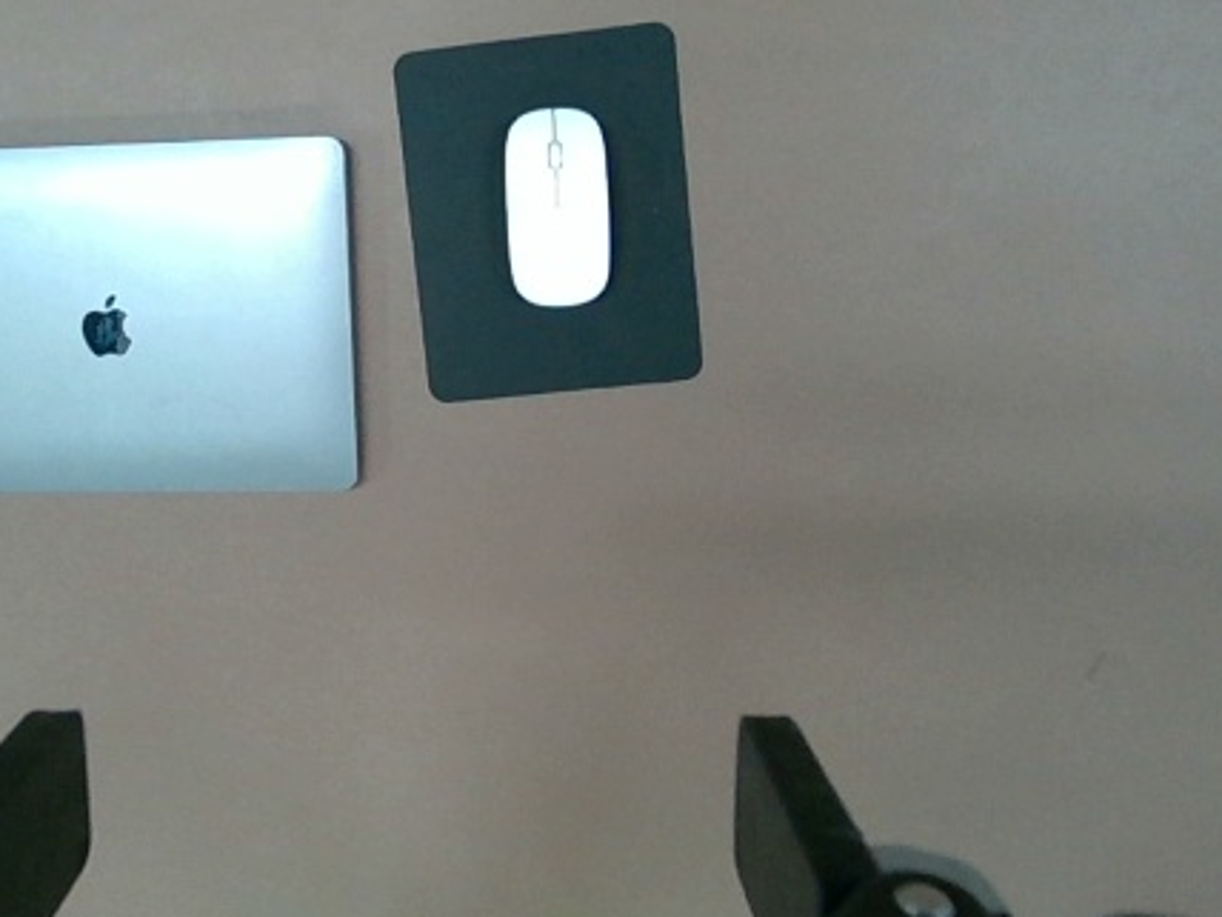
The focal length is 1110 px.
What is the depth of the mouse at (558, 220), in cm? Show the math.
Actual span ≈ 11.3 cm
Edges: (558, 109), (558, 307)
Span in the image = 307 − 109 = 198 px
Distance = focal length × actual span ÷ span in the image = 1110 × 11.3 ÷ 198 = 63.3 cm
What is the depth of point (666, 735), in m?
0.69
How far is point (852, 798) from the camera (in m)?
0.68
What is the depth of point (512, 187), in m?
0.64
